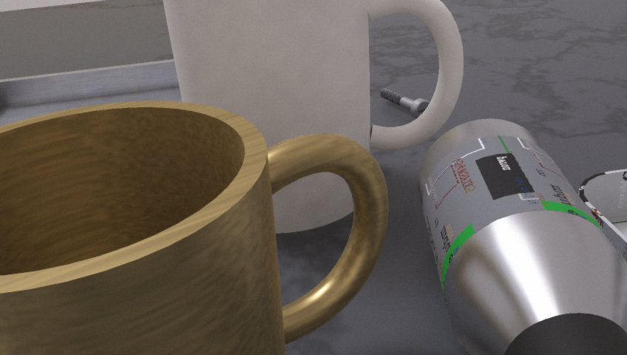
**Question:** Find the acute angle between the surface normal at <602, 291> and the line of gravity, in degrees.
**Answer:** 39

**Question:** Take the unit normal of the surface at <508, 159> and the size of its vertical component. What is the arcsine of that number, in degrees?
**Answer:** 89

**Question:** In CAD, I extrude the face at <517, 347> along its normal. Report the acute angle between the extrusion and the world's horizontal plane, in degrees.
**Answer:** 31

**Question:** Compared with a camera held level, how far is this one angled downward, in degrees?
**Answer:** 28

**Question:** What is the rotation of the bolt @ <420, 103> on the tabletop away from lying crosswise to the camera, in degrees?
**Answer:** 60

